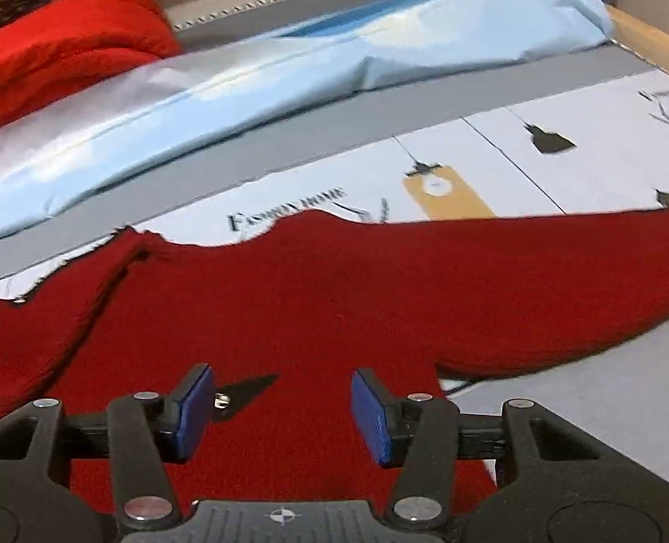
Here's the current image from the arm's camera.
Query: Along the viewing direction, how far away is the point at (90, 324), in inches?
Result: 15.0 inches
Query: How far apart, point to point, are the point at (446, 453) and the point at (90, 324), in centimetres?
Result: 39.2 centimetres
